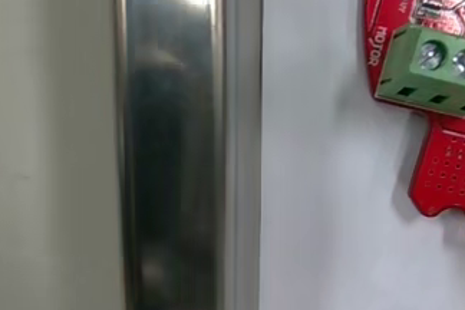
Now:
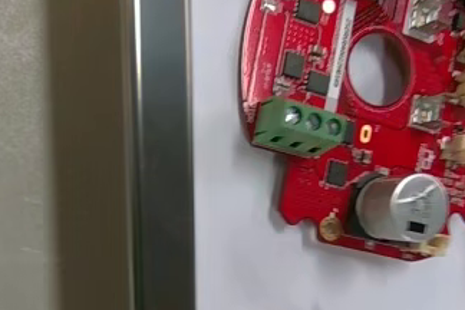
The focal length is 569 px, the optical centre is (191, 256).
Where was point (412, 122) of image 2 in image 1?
out of view
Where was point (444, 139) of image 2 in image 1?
out of view
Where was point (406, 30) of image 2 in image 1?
out of view
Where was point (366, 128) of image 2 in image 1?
out of view
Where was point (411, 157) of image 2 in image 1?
out of view
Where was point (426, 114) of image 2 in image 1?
out of view
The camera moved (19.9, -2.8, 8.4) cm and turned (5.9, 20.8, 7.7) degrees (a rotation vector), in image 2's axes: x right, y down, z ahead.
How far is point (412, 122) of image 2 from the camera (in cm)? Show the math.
Match in image 1: out of view, so can't triangulate
Estimated depth ≈ 14.8 cm
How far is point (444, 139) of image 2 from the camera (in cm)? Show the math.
Match in image 1: out of view, so can't triangulate
Estimated depth ≈ 15.2 cm
